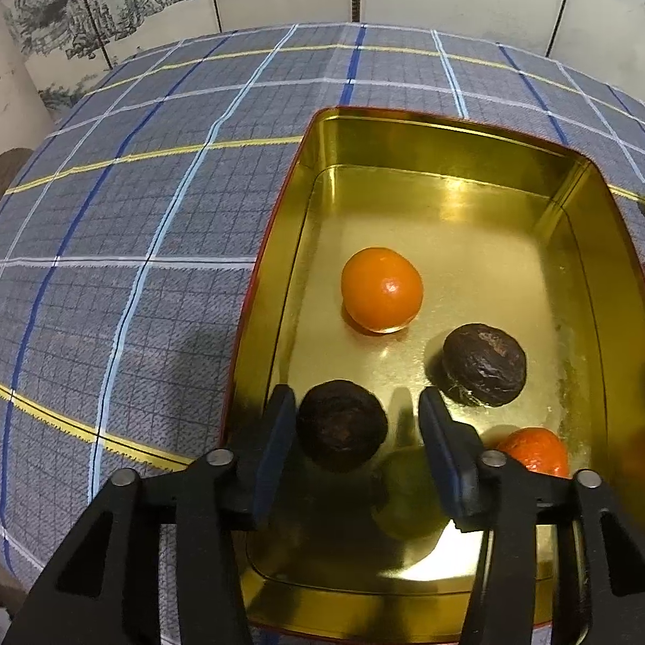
Is the dark round fruit seen at x=341, y=424's width under 2 cm? No.
Distance of the dark round fruit seen at x=341, y=424 from the lens, in cm? About 11.8 cm.
